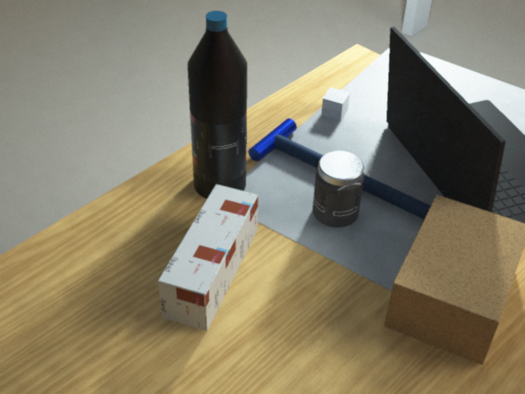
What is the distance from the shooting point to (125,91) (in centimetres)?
272.2

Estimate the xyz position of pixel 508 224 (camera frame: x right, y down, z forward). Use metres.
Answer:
(0.349, 0.039, 1.042)

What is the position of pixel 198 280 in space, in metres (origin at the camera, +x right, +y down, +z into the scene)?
(-0.085, 0.110, 0.971)

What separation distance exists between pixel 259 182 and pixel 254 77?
64.32 inches

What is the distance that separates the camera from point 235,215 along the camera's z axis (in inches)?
41.90

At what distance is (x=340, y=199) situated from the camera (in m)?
1.111

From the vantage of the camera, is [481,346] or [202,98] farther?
[202,98]

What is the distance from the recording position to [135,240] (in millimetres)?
1130

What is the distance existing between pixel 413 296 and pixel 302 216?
27.7 cm

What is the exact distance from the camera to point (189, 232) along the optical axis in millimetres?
1036

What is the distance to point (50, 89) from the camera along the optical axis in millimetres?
2723

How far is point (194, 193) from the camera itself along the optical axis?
1214mm

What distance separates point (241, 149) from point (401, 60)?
310 mm

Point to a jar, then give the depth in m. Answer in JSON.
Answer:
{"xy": [338, 189], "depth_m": 1.100}

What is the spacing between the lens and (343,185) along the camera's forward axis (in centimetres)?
109.8

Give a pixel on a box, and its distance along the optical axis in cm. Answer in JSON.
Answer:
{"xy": [208, 258], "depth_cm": 100.1}

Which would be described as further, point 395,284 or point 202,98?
point 202,98

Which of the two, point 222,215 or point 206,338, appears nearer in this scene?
point 206,338

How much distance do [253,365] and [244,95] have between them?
1.288ft
